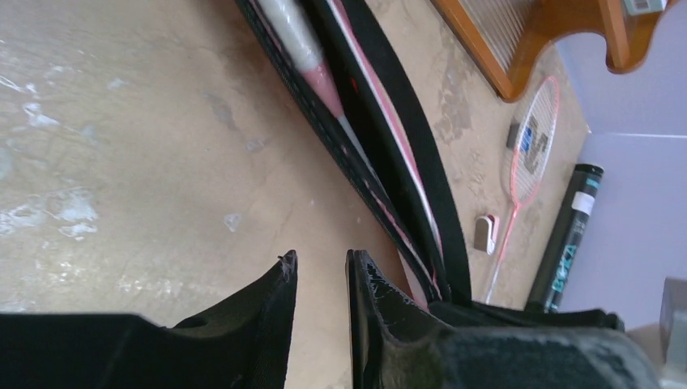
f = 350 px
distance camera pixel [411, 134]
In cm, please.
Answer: 22.9 cm
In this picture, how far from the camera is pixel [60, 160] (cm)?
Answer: 22.1 cm
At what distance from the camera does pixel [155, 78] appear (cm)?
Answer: 24.6 cm
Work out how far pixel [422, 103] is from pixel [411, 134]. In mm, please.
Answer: 228 mm
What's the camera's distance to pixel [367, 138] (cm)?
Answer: 23.0 cm
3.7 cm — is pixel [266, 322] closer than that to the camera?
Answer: No
